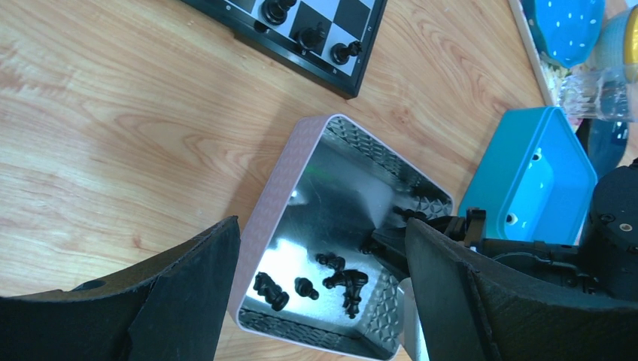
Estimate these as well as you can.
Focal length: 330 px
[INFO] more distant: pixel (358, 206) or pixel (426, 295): pixel (358, 206)
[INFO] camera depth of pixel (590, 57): 50.1 centimetres
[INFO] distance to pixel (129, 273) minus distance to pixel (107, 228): -13.4 centimetres
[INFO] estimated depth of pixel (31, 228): 19.5 centimetres
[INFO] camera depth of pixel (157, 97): 22.3 centimetres
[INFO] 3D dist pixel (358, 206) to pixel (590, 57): 47.4 centimetres
